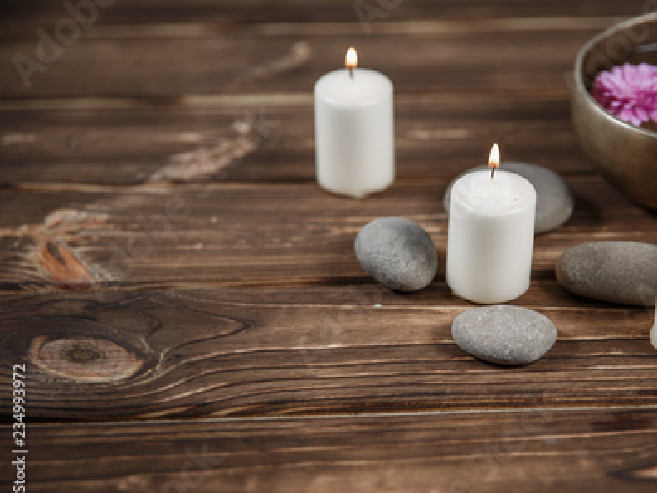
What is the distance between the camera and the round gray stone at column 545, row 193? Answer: 73.3 centimeters
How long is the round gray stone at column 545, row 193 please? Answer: 5.9 centimeters
